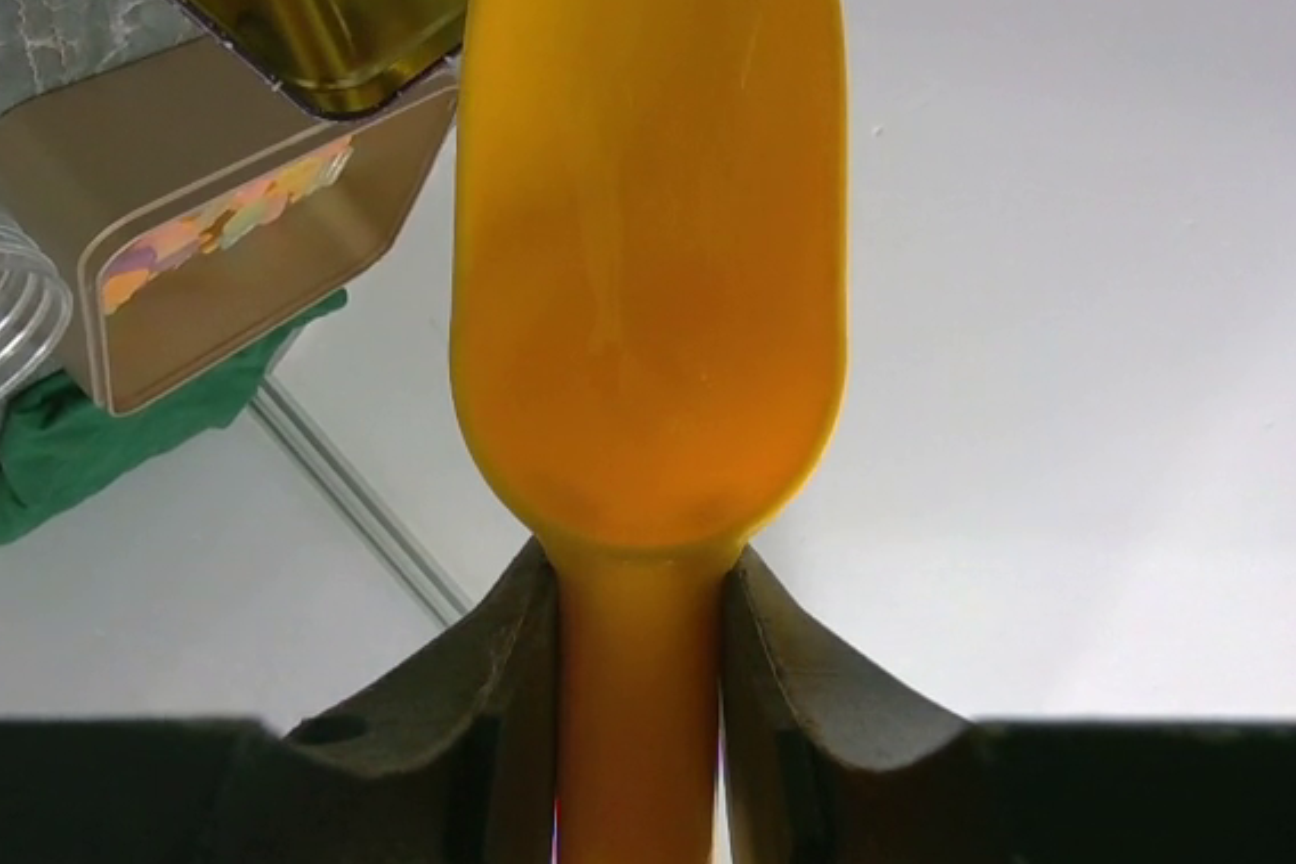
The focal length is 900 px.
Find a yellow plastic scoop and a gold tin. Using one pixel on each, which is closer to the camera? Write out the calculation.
Yellow plastic scoop: at (649, 347), depth ≈ 11.7 cm
Gold tin: at (101, 160), depth ≈ 30.7 cm
Comparison: 11.7 < 30.7
Closer to the camera: yellow plastic scoop
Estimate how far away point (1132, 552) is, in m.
0.573
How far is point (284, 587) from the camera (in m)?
0.776
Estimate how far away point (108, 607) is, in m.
0.678
